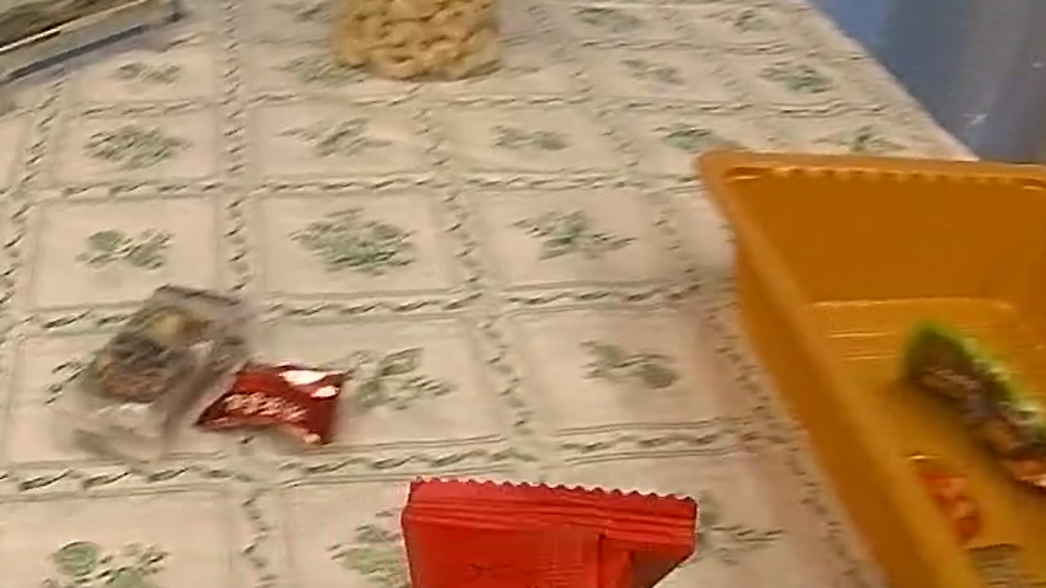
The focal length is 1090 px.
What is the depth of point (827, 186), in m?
0.465
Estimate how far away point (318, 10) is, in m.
0.659
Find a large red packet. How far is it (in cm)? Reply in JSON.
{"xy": [525, 582], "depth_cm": 15.0}
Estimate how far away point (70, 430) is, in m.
0.365
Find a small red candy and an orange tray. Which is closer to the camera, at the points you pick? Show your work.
Small red candy: pixel (283, 398), depth: about 37.5 cm
Orange tray: pixel (855, 254), depth: about 48.3 cm
Comparison: 37.5 < 48.3
Answer: small red candy
